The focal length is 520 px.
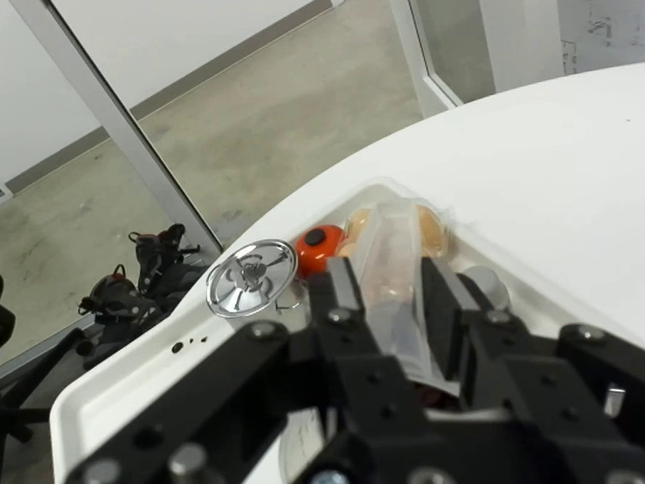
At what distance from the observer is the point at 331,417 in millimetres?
113

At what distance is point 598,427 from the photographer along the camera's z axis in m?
0.091

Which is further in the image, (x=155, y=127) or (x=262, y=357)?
(x=155, y=127)

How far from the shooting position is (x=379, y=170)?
637 mm

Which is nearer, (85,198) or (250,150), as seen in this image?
(250,150)

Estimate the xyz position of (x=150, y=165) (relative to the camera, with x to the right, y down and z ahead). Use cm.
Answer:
(-56.6, -25.1, 168.9)

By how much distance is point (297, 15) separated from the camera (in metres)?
3.044

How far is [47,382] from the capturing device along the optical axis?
173.9 cm

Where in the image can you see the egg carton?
(431,230)

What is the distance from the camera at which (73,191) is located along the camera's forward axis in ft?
9.045

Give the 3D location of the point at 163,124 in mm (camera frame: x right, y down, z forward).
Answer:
(-884, -650, 2838)

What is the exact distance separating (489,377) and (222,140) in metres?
2.424

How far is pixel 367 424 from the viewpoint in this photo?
3.48 inches

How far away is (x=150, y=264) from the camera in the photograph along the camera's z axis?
1630mm

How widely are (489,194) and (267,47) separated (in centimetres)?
275.9

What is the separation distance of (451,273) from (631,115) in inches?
19.41

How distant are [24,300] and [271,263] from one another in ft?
6.807

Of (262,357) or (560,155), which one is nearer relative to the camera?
(262,357)
